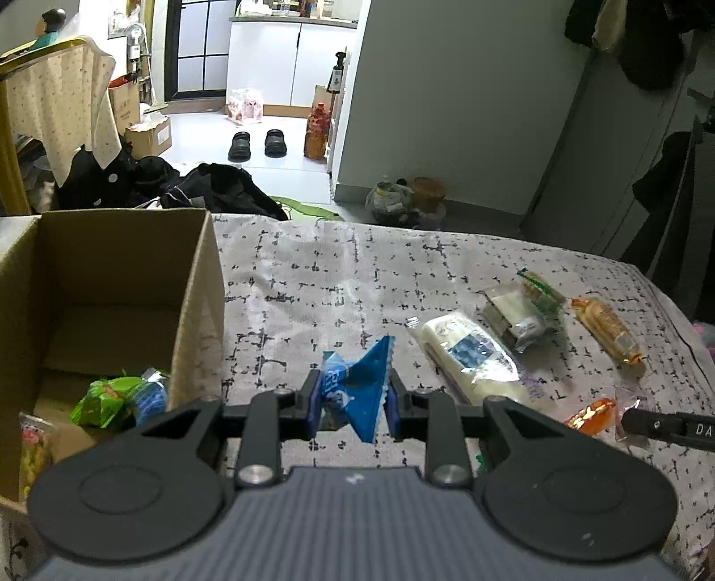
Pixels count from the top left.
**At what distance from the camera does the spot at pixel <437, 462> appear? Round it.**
roughly 0.06 meters

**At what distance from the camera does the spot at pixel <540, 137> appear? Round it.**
roughly 1.16 meters

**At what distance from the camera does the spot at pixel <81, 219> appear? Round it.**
roughly 0.18 meters

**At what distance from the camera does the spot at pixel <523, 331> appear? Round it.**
roughly 0.27 meters

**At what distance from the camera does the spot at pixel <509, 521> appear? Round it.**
roughly 0.04 meters

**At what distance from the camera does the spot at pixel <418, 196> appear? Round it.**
roughly 1.21 meters

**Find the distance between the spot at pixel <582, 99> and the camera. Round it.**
roughly 0.97 meters

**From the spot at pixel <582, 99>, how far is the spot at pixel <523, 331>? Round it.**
roughly 1.38 meters

